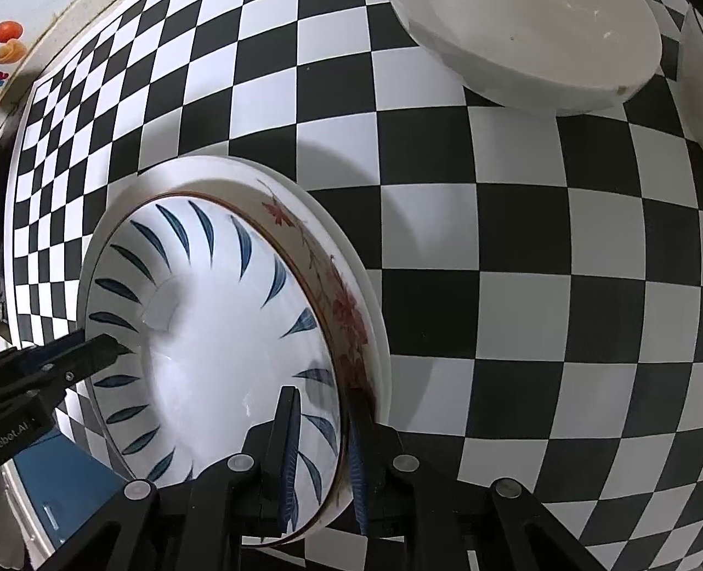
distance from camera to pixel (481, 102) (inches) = 4.7
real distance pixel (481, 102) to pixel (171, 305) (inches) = 6.7
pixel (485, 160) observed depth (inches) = 4.8
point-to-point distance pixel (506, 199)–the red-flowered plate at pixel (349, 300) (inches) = 2.9
